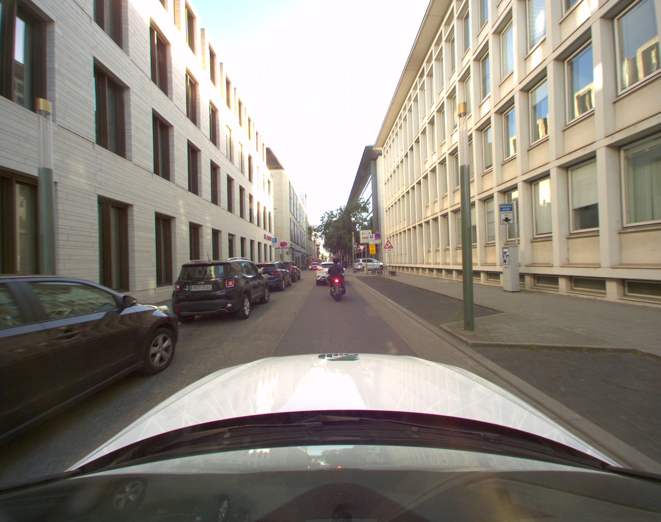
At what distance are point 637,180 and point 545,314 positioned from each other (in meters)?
4.13

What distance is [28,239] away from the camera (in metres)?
6.18

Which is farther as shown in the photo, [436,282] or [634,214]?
[436,282]

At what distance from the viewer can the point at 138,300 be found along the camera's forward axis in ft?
10.3

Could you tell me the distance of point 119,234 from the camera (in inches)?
339

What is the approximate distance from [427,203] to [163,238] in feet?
53.0

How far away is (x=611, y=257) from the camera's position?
6.20 metres

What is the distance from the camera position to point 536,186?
8.60m

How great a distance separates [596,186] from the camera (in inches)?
251

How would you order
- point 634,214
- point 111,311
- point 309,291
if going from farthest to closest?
point 309,291, point 634,214, point 111,311

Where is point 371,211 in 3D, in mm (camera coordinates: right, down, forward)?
(7607, -9892, 51481)

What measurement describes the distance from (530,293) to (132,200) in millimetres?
13963

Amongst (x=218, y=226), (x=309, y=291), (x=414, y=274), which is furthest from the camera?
(x=414, y=274)

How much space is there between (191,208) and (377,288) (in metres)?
10.4

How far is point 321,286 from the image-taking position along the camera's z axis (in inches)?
600

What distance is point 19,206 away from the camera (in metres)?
5.63

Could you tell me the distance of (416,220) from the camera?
19301 millimetres

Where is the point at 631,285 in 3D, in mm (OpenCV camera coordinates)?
(7176, 624, 5997)

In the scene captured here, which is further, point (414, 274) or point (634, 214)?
point (414, 274)

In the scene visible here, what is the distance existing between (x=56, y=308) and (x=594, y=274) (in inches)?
409

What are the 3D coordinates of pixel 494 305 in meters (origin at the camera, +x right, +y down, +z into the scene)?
(4.50, 1.27, 6.97)

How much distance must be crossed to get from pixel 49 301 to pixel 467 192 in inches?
239

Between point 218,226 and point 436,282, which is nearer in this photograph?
point 436,282
